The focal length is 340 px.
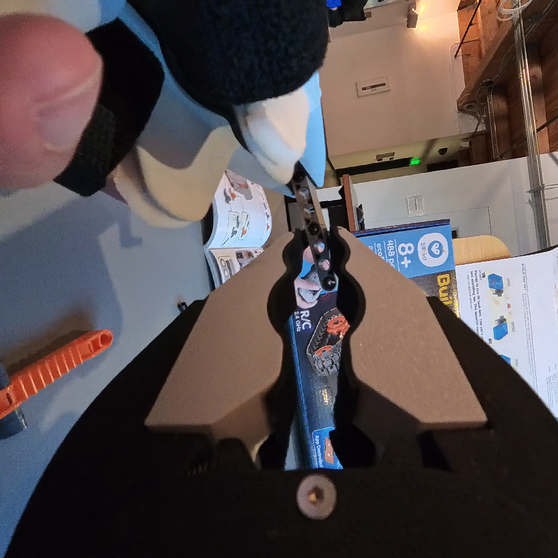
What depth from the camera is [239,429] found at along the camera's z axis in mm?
69

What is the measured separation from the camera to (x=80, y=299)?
158mm

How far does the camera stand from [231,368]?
7.8 cm

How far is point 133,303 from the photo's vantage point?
187 mm

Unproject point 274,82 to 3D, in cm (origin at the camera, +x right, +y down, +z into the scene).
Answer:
(0.0, -4.0, 6.7)

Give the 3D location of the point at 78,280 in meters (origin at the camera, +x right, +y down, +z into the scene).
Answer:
(-0.083, 0.000, 0.158)

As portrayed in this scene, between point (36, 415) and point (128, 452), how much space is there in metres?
0.093

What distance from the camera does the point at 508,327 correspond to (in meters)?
0.503

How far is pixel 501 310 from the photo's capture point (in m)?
0.501

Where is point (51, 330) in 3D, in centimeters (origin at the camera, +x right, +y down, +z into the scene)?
(-8.5, 1.9, 14.4)

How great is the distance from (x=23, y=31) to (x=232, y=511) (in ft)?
0.216

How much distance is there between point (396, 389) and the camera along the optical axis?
0.224 ft

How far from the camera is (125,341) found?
7.06 inches

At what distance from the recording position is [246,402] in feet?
0.230
